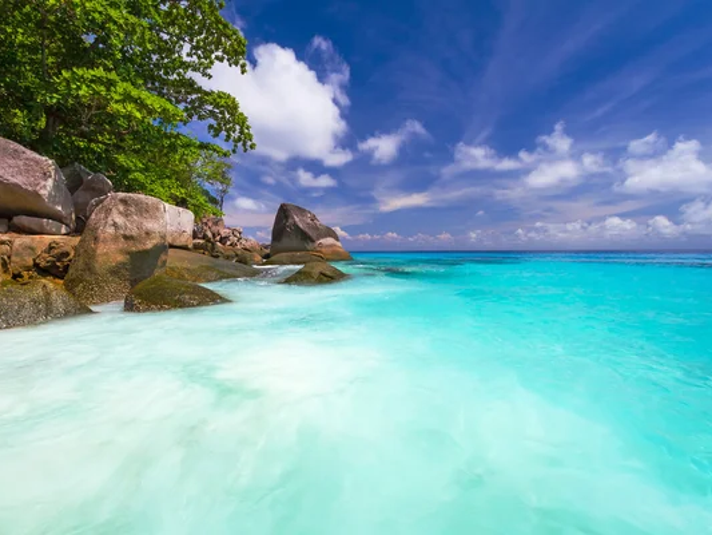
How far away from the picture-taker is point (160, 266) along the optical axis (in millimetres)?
7455

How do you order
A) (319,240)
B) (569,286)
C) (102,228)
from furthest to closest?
(319,240), (569,286), (102,228)

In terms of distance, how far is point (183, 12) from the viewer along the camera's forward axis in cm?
925

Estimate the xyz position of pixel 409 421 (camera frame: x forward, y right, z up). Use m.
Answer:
(2.58, 0.42, -1.23)

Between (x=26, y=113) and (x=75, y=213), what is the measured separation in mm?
2704

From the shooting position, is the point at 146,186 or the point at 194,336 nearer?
the point at 194,336

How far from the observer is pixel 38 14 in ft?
24.0

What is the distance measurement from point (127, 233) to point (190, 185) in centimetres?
1681

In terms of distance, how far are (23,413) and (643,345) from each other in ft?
24.1

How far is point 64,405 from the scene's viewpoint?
8.05ft

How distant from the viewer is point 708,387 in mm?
3535

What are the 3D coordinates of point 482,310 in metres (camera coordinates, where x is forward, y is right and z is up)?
(7.77, 3.00, -1.04)

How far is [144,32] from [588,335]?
12.0 m

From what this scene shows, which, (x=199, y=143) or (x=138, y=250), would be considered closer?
(x=138, y=250)

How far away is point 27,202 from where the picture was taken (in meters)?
6.63

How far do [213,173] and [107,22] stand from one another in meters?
19.5

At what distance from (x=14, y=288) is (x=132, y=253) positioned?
2.08 m

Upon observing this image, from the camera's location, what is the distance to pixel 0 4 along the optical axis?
22.3 ft

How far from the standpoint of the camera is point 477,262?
123 feet

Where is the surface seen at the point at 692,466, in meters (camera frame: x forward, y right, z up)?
(2.17, 2.17, -1.29)

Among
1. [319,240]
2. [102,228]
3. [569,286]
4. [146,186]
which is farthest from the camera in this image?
[319,240]

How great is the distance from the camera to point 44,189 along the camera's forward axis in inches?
261

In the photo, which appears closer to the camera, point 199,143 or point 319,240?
point 199,143
